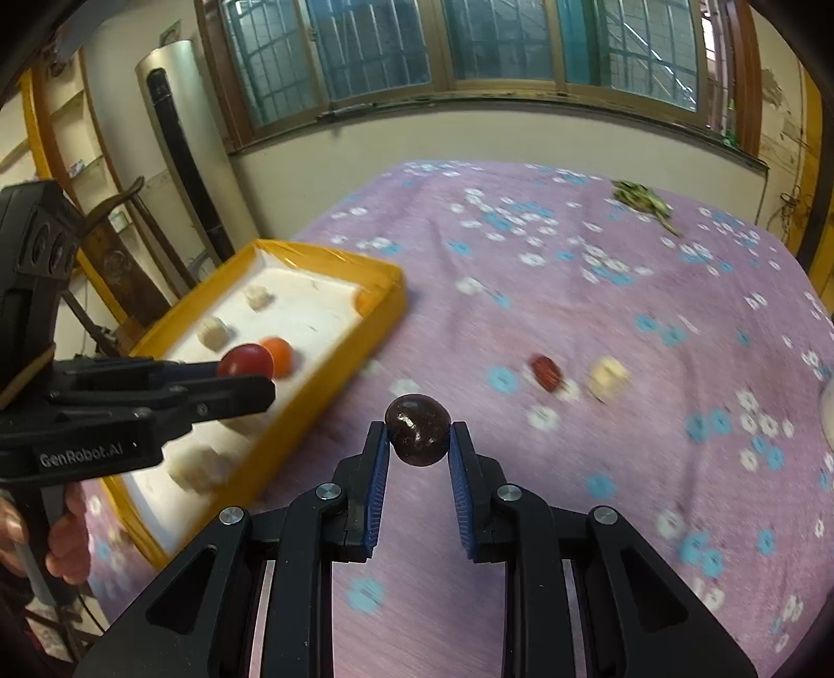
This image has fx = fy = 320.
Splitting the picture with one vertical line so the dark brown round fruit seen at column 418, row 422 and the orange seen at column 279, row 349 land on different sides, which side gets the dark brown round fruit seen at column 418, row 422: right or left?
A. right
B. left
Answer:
A.
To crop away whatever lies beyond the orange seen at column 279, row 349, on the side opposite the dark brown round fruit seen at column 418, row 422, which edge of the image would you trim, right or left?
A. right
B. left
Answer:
B.
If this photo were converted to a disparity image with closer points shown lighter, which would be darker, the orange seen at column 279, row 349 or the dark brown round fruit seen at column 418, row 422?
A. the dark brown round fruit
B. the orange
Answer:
B.
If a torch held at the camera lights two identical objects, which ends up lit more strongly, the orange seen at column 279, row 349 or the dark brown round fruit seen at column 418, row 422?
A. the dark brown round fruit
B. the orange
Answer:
A.
